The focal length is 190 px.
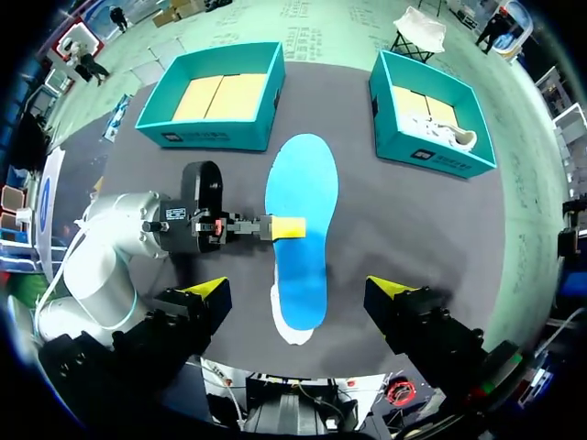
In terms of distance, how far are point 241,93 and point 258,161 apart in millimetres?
254

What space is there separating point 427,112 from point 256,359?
0.919 metres

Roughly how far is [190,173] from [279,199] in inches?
4.35

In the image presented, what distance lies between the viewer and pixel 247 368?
1.305 ft

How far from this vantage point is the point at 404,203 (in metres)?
0.455

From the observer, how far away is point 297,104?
1.641ft

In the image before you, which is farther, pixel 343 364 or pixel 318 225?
pixel 343 364

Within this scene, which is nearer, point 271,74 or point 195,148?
point 271,74

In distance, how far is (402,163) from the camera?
18.48 inches

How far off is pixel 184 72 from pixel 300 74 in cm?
41.3

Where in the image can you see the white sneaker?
(289, 332)

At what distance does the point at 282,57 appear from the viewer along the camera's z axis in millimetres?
428

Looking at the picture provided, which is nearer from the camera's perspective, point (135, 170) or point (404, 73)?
point (404, 73)

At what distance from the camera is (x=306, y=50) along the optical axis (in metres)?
1.477

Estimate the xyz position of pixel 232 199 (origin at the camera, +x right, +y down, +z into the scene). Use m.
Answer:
(-0.163, -0.029, 0.467)

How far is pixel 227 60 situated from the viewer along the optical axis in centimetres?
45.1

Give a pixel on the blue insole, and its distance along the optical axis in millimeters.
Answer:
(301, 210), 226 millimeters

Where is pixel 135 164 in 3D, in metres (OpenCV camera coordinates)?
(-0.575, -0.164, 0.496)

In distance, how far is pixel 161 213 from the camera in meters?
0.193
